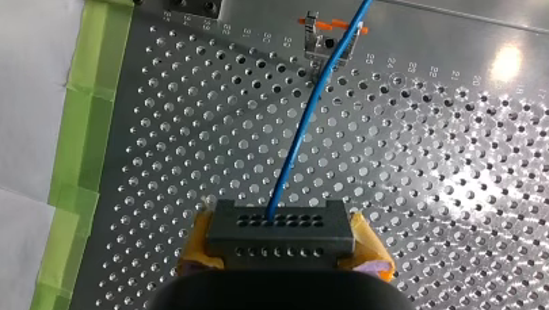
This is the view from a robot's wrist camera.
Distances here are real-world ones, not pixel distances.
the spot at pixel (221, 176) → the spot at pixel (297, 244) length ... 29.5 cm
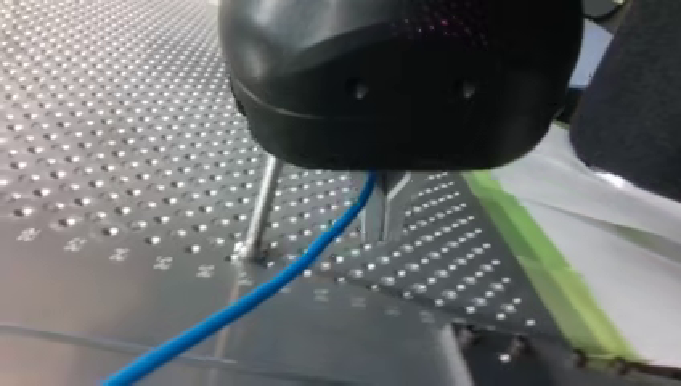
the spot at pixel (127, 274) → the upright metal post at (262, 206) length ... 7.0 cm
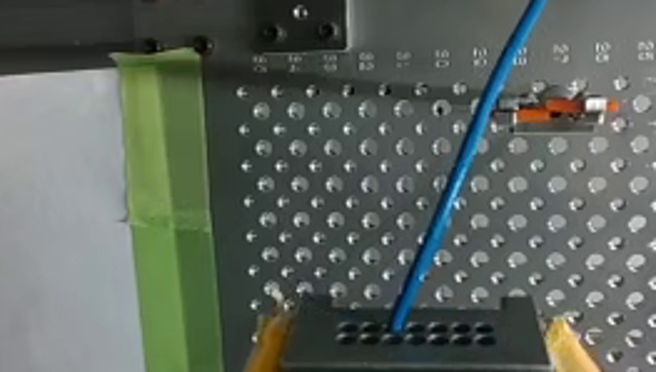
the spot at pixel (629, 355) → the spot at pixel (270, 290) length ... 20.1 cm
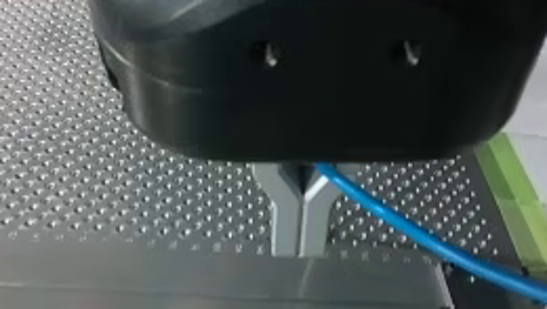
the spot at pixel (453, 181) → the spot at pixel (179, 200) length ... 29.7 cm
